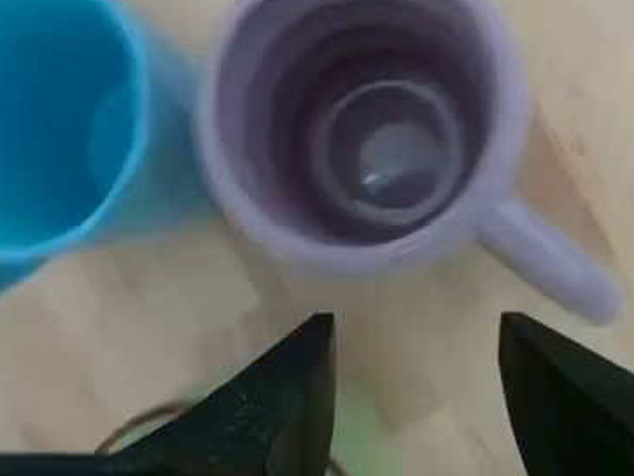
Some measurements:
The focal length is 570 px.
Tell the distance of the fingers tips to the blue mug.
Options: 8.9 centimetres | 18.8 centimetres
18.8 centimetres
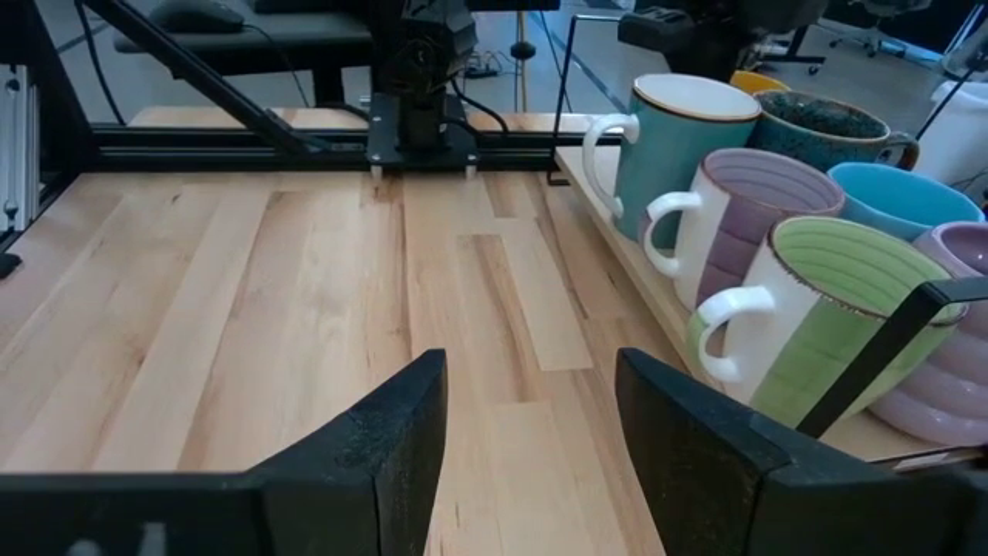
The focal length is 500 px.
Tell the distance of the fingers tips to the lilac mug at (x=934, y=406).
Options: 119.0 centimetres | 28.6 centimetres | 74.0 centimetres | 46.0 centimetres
28.6 centimetres
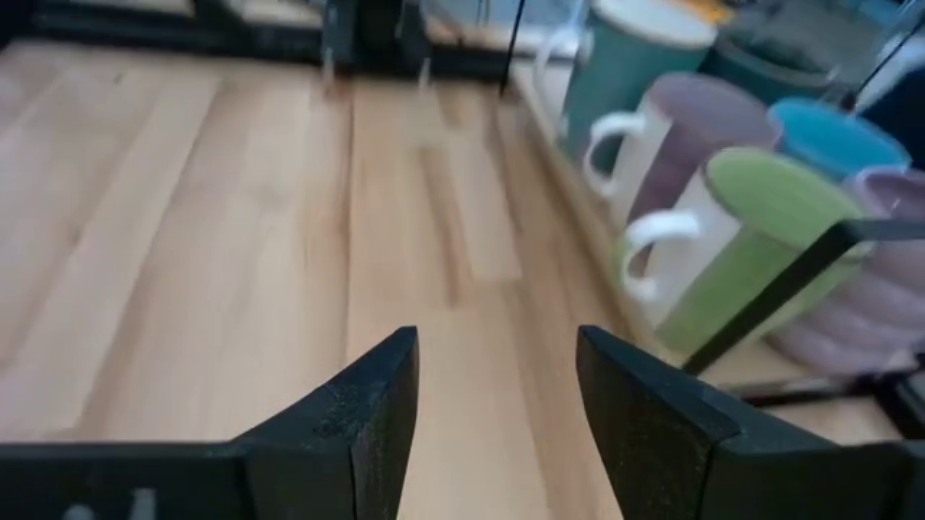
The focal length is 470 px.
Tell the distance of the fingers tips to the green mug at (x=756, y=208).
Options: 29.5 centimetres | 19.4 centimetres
19.4 centimetres
